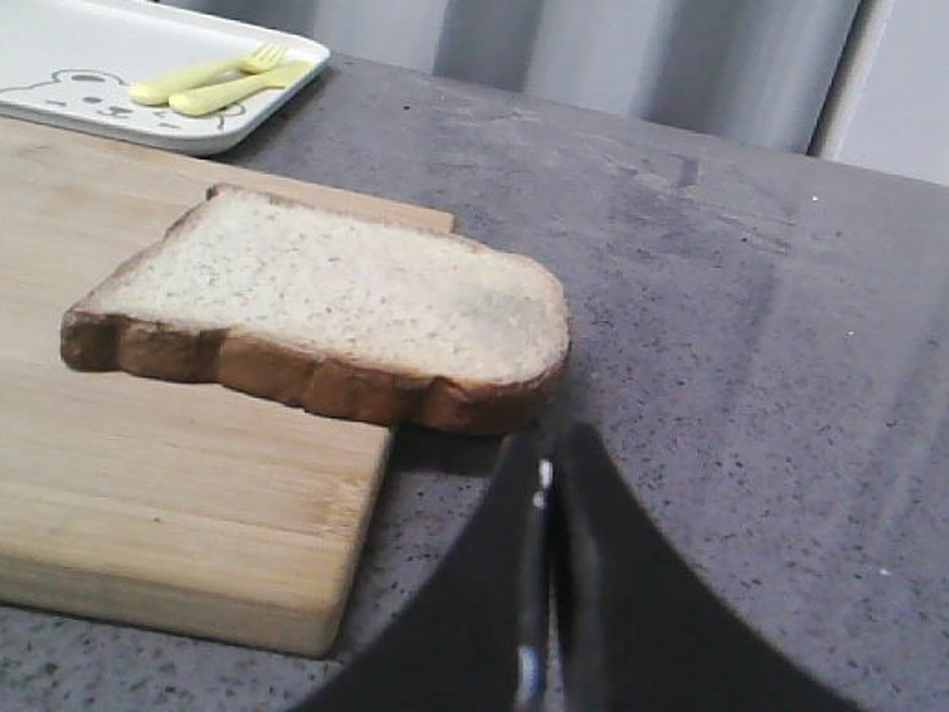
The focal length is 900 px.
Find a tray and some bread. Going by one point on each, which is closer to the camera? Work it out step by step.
Tray: at (54, 50), depth ≈ 54.6 cm
Bread: at (342, 316), depth ≈ 27.4 cm
Comparison: 27.4 < 54.6
Closer to the camera: bread
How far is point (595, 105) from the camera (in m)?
0.744
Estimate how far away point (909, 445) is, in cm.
34.4
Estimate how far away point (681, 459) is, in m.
0.302
